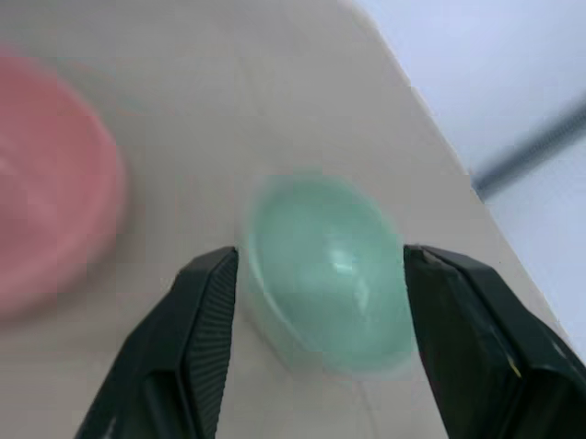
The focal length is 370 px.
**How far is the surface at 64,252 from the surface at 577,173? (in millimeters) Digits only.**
743

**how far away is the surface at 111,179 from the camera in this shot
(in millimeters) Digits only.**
197

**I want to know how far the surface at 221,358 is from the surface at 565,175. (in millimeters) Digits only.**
737

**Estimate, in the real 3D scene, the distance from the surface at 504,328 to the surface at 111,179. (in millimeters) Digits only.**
196

